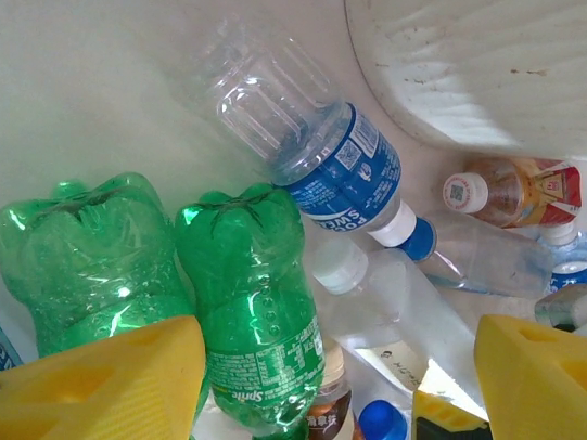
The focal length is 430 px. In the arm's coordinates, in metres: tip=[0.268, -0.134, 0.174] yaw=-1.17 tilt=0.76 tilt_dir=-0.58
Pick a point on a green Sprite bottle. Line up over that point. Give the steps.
Green Sprite bottle: pixel (256, 299)
Spot straight below the gripper: (175, 251)
Error right in the picture ≈ 0.033 m
Error up in the picture ≈ -0.026 m
Picture right, in the arm's axes = (cos(yaw), sin(yaw)) = (cos(-1.17), sin(-1.17)) = (0.390, -0.921)
Picture up, in the arm's axes = (-sin(yaw), cos(yaw)) = (0.921, 0.390)
Move = error right * picture right + error up * picture up = 0.033 * (0.390, -0.921) + (-0.026) * (0.921, 0.390) = (-0.011, -0.041) m
Target = tip + move = (0.268, -0.134) + (-0.011, -0.041) = (0.257, -0.175) m
Distance to move = sqrt((-0.011)^2 + (-0.041)^2) = 0.042 m
Lined up to begin with (within 0.02 m)? 0.042 >= 0.02, so no
